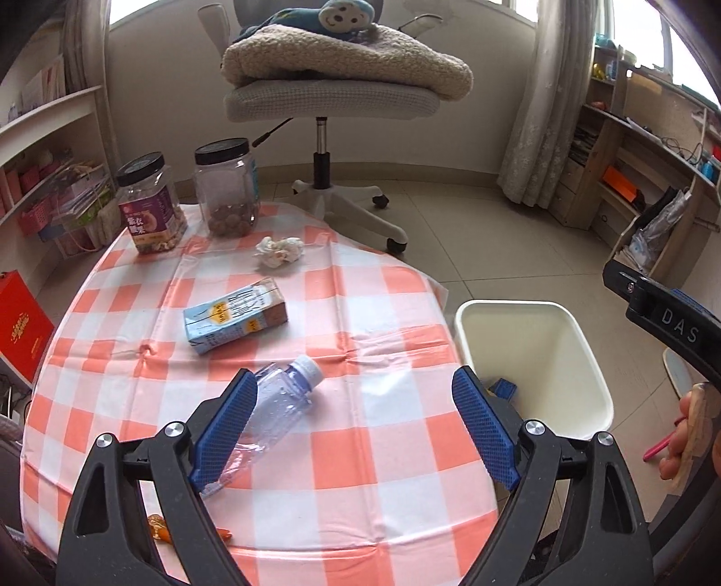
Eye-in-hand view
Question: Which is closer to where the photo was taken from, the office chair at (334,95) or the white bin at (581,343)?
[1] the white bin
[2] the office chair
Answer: 1

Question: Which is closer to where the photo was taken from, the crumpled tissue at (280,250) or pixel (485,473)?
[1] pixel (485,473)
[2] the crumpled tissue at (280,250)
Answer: 1

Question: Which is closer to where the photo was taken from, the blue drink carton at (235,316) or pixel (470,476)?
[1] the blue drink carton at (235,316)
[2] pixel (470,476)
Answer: 2

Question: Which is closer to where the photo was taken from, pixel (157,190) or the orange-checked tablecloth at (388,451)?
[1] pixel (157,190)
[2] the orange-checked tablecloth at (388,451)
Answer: 2

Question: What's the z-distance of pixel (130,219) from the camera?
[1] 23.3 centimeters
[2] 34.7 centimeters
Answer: 2

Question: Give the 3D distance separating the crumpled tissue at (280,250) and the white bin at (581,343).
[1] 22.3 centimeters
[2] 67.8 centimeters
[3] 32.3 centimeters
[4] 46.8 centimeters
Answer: 4

